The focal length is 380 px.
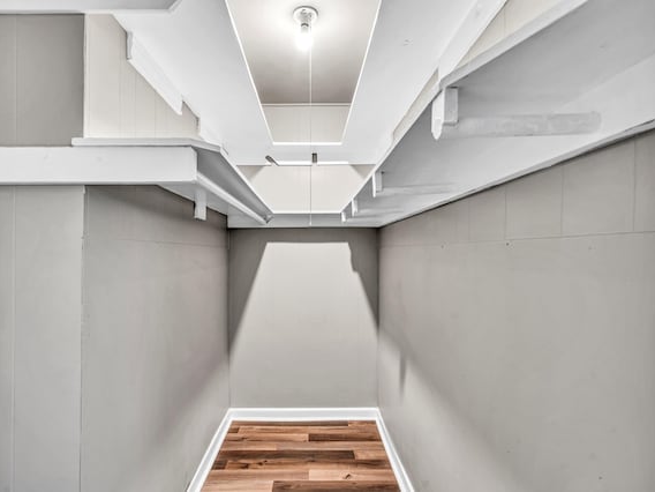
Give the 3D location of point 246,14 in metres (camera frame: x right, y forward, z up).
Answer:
(-0.38, 1.75, 1.07)

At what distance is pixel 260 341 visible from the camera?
3.00 metres

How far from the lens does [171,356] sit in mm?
1638

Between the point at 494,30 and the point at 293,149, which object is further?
the point at 293,149

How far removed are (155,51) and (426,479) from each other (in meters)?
2.12

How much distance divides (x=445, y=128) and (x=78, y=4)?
0.65 m

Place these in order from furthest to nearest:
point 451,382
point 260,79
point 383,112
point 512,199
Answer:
point 260,79 → point 383,112 → point 451,382 → point 512,199

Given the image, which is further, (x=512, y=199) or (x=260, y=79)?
(x=260, y=79)

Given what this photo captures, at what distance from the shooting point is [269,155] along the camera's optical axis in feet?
8.74

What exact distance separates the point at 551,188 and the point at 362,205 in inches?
36.2

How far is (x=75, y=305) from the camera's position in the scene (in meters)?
0.99

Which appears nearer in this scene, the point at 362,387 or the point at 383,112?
the point at 383,112

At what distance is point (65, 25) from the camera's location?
3.25 feet

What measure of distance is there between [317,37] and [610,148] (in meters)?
1.61

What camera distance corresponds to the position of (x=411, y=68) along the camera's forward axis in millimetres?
1522

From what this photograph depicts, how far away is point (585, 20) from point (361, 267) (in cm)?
264

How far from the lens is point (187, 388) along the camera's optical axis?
1.89 meters

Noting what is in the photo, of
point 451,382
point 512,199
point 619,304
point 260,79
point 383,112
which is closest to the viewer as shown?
point 619,304

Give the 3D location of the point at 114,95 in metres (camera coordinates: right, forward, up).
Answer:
(-0.66, 1.15, 0.47)

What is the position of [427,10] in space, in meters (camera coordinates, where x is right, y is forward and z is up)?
(0.30, 1.18, 0.72)

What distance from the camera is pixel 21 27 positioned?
3.18ft

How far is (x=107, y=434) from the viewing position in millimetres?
1116

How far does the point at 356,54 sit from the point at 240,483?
2496 mm
